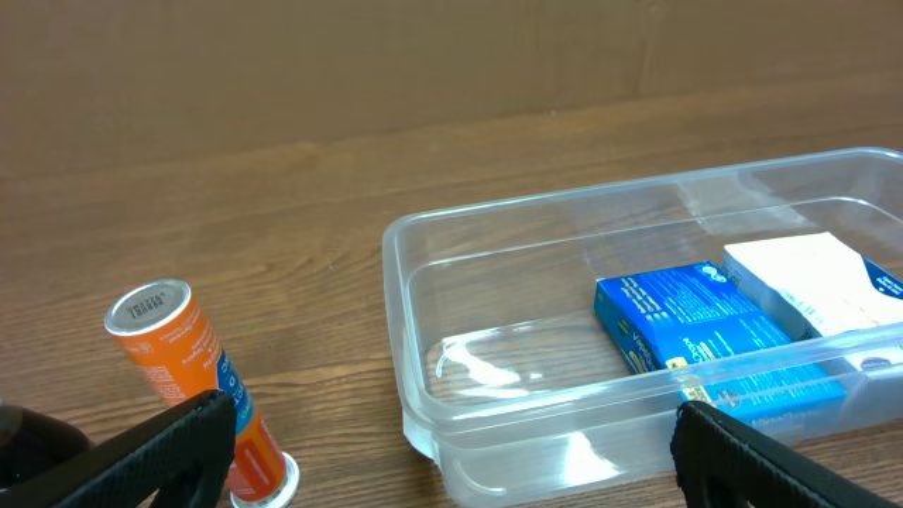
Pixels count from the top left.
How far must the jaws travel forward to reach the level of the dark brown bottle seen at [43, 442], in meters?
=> I'd say 0.065 meters.
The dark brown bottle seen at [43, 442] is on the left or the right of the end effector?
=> Left, as far as I can tell.
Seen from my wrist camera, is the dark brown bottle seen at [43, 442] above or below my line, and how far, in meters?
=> 0.082 meters down.
